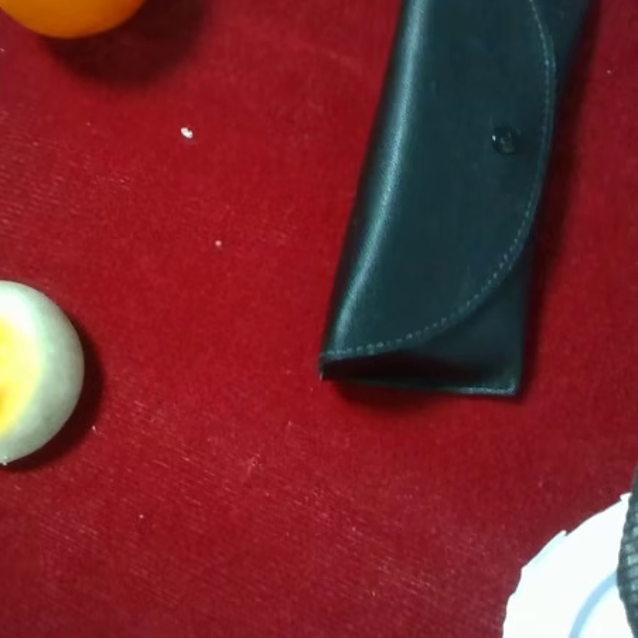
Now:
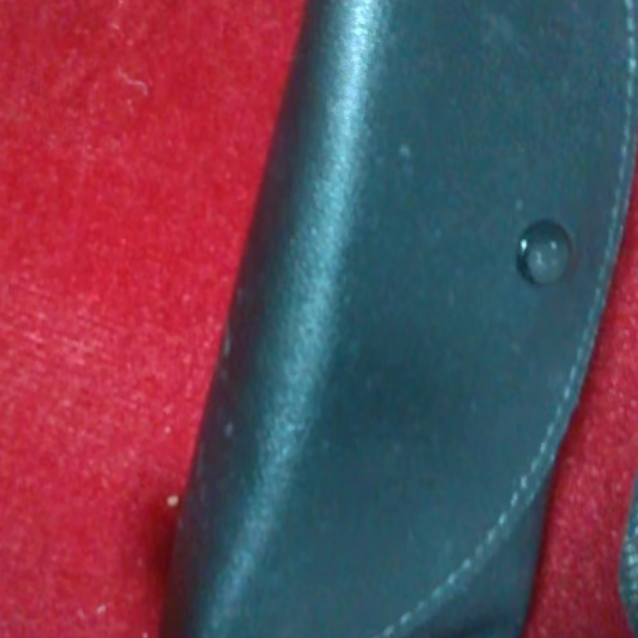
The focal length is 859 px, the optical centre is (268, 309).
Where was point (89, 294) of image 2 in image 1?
[289, 209]
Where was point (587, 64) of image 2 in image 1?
[522, 59]
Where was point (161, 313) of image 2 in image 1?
[325, 217]
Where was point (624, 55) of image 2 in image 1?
[542, 59]
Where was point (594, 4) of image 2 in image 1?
[523, 35]
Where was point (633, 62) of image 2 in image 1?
[547, 62]
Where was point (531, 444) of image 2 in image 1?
[508, 238]
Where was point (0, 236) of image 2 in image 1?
[248, 183]
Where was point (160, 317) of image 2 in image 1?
[325, 218]
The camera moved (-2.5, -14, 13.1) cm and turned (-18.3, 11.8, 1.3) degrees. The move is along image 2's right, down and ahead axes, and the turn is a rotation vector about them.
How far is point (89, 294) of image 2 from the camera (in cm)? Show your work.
In image 1: (289, 209)
Lens distortion: small
Without the rotation = (289, 209) rotated by (18.3, -11.8, -1.3) degrees = (96, -94)
Disparity in y = -94 - 294 = -388 px
Pixels from centre = -94 - 309 = -403 px
Depth = (focal length * move down - pixels from centre * move ahead) / disparity = (859 * (-14) - (-403) * 13.1) / (-388) = (-12026 - (-5279.3)) / (-388) = -6746.7 / (-388) = 17.4 cm
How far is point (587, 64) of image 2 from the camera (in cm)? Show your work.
In image 1: (522, 59)
Lens distortion: small
Without the rotation = (522, 59) rotated by (18.3, -11.8, -1.3) degrees = (352, -268)
Disparity in y = -268 - 64 = -332 px
Pixels from centre = -268 - 309 = -577 px
Depth = (focal length * move down - pixels from centre * move ahead) / disparity = (859 * (-14) - (-577) * 13.1) / (-332) = (-12026 - (-7558.7)) / (-332) = -4467.3 / (-332) = 13.5 cm
